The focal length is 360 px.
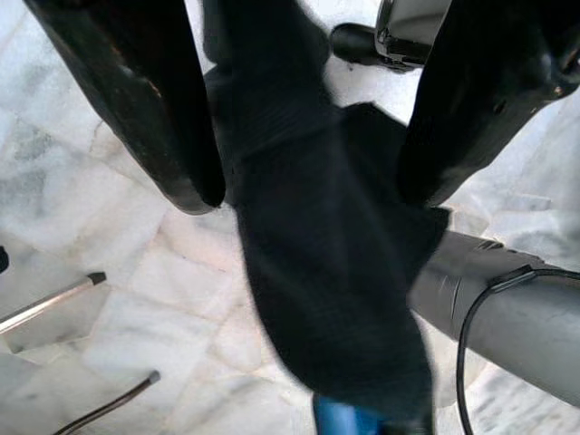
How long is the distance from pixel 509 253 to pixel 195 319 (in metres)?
0.80

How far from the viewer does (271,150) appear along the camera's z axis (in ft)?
0.27

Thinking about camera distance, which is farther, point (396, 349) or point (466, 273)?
point (466, 273)

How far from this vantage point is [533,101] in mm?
63

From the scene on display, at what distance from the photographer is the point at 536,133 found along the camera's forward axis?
0.86 meters

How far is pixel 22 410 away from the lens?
0.97 m

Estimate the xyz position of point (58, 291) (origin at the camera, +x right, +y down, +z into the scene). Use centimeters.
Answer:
(-55.7, 16.7, 87.3)

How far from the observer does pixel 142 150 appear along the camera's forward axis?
6.5cm

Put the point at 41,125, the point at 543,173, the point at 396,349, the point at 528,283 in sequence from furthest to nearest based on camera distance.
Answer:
the point at 543,173
the point at 41,125
the point at 528,283
the point at 396,349

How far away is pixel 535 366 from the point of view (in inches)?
9.38

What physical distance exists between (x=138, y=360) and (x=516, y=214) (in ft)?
3.44

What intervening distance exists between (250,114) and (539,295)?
9.80 inches

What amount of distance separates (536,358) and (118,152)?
0.80 meters

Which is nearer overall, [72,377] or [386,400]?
[386,400]

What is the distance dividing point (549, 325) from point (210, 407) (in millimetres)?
1011

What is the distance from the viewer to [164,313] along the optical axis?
91.7 cm

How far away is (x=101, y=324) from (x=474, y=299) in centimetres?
90.5

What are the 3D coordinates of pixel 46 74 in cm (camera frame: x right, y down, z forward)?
(-48.6, -29.3, 72.5)

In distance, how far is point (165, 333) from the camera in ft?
3.08

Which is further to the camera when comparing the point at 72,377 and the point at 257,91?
the point at 72,377

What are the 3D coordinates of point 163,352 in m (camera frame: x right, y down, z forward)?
(-0.333, 0.342, 0.956)

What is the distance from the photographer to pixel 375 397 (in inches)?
3.11

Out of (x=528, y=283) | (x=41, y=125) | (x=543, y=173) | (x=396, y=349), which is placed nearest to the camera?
(x=396, y=349)
